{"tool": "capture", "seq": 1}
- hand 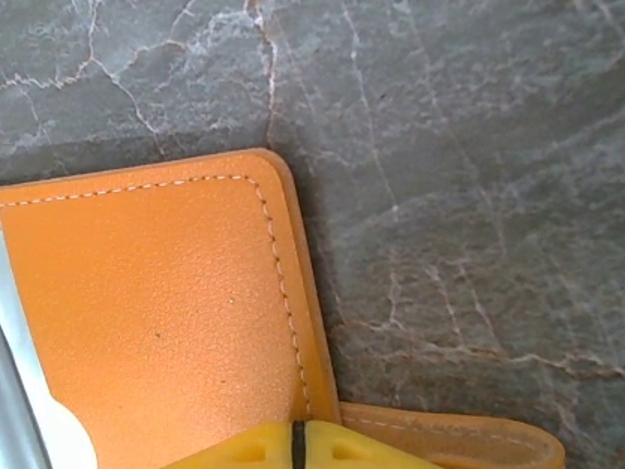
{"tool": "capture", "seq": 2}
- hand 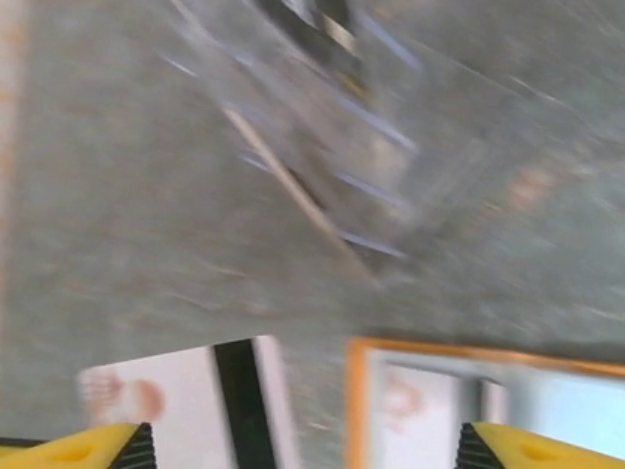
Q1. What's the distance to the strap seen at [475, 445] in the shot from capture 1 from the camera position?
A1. Roughly 8.2 centimetres

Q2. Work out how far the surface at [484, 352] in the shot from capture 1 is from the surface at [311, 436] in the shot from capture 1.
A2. Roughly 2.7 centimetres

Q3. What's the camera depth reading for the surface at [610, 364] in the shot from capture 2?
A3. Roughly 19.3 centimetres

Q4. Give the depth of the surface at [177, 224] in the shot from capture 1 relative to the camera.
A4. Roughly 8.9 centimetres

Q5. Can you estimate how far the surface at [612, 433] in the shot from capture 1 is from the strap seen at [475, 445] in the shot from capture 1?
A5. Roughly 1.7 centimetres

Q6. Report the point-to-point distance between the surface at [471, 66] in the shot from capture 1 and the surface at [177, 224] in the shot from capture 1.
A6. Roughly 4.7 centimetres

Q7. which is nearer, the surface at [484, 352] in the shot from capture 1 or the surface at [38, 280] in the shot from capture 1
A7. The surface at [484, 352] in the shot from capture 1

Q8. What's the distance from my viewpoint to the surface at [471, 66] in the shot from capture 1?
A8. Roughly 7.0 centimetres

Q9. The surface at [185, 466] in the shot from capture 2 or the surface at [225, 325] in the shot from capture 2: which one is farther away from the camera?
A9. The surface at [225, 325] in the shot from capture 2

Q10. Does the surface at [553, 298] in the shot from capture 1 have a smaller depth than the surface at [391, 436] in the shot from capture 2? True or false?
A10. True

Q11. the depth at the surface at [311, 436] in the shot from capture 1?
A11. Roughly 8.3 centimetres

